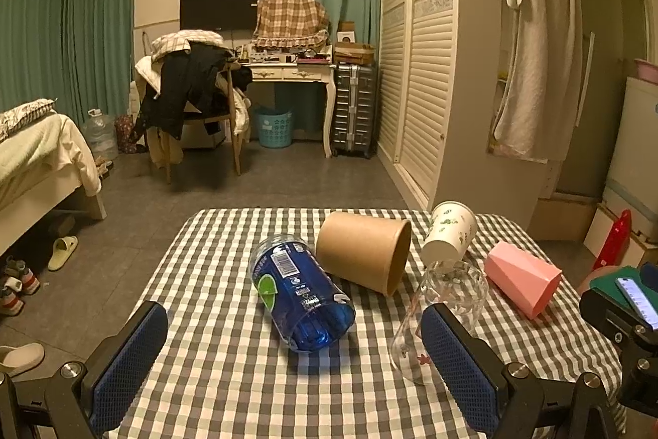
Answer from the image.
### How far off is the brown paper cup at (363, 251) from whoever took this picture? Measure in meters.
Approximately 0.299 meters.

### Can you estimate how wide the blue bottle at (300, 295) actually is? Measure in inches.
Approximately 2.4 inches.

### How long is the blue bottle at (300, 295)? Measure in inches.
Approximately 4.6 inches.

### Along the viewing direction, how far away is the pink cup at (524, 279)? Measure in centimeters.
Approximately 27.2 centimeters.

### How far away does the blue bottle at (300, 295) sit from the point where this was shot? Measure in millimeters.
Approximately 244 millimeters.

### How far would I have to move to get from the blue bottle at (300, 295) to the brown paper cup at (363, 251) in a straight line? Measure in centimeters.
Approximately 8.9 centimeters.

